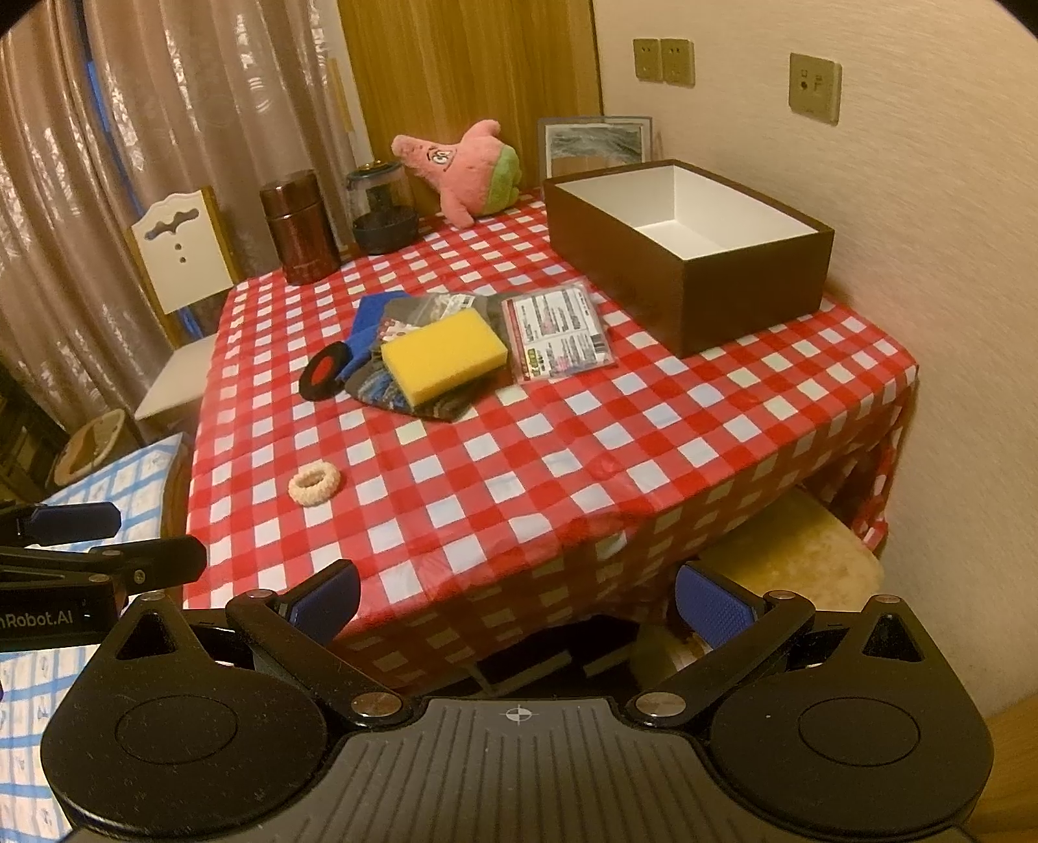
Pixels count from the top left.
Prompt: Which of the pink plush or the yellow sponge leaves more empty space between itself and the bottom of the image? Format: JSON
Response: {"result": "the pink plush"}

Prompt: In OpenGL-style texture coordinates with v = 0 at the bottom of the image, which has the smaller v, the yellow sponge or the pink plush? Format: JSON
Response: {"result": "the yellow sponge"}

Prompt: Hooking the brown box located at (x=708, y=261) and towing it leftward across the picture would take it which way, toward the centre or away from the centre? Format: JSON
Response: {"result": "toward the centre"}

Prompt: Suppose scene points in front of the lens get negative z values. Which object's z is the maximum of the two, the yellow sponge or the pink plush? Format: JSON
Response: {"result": "the yellow sponge"}

